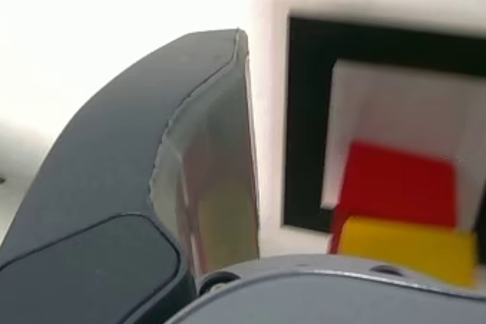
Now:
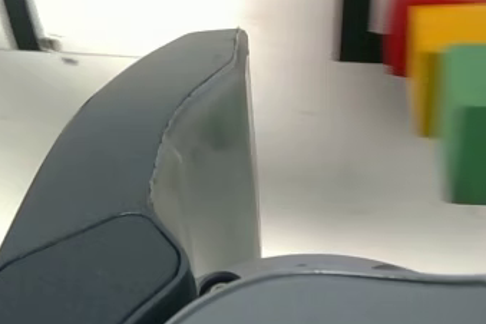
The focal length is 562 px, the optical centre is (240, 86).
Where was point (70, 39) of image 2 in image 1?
out of view
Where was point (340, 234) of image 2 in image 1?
out of view
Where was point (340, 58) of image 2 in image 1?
[287, 225]
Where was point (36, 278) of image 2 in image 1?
on the gripper
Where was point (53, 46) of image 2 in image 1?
out of view
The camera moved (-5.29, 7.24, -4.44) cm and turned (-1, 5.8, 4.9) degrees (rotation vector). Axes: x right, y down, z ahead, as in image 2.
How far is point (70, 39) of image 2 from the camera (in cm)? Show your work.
In image 1: out of view, so can't triangulate
Depth ~ 32.2 cm
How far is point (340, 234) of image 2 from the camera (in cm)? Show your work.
In image 1: out of view, so can't triangulate
Depth ~ 36.9 cm
